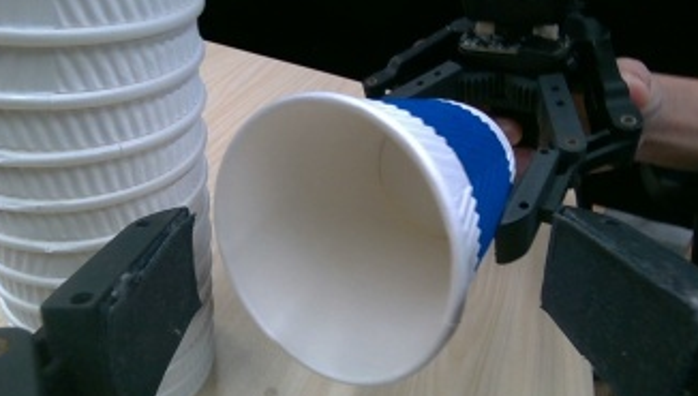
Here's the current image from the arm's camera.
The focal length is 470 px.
Question: Between the surface at (362, 281) and the surface at (536, 277), what's the distance? Tell me briefly.
Answer: It's about 20.4 cm.

Question: Between the surface at (613, 294) and the surface at (33, 296), what's the distance? Tell me briefly.
Answer: It's about 15.5 cm.

Question: Between the surface at (266, 187) and the surface at (262, 356), what's the distance? Tell me briefly.
Answer: It's about 12.6 cm.

